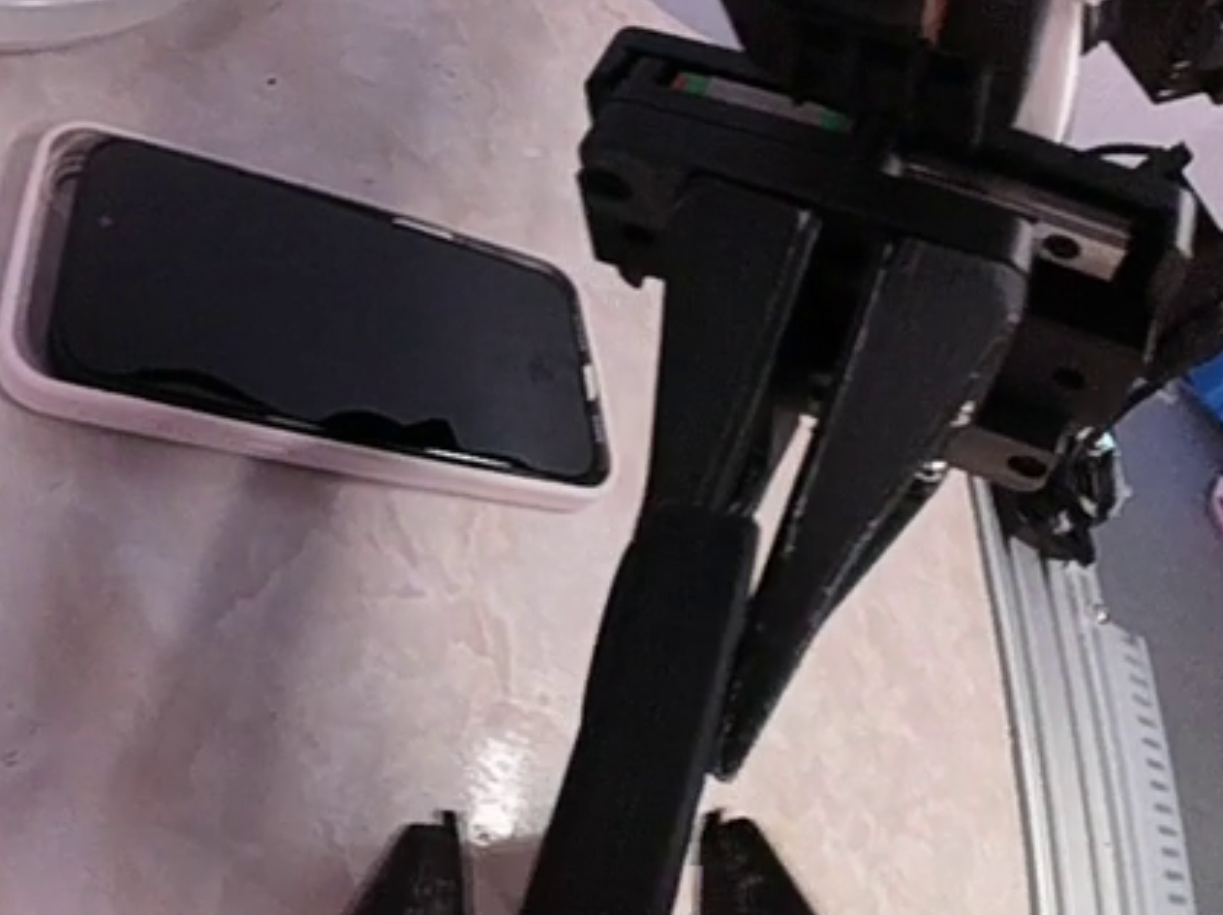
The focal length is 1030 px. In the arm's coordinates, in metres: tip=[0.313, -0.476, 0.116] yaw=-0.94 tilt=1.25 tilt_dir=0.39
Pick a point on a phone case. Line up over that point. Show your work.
Phone case: at (18, 361)
Spot straight below the gripper: (579, 864)
Error right in the image ≈ -0.070 m
Error up in the image ≈ 0.102 m
Image right, in the arm's axes = (cos(yaw), sin(yaw)) = (cos(-0.94), sin(-0.94)) = (0.590, -0.808)
Image up, in the arm's axes = (-sin(yaw), cos(yaw)) = (0.808, 0.590)
Move = error right × image right + error up × image up = -0.070 × (0.590, -0.808) + 0.102 × (0.808, 0.590) = (0.041, 0.117) m
Goal = tip + move = (0.313, -0.476) + (0.041, 0.117) = (0.354, -0.359) m
Distance to move = √(0.041² + 0.117²) = 0.124 m
Lined up to begin with (within 0.02 m)? 0.124 ≥ 0.02, so no
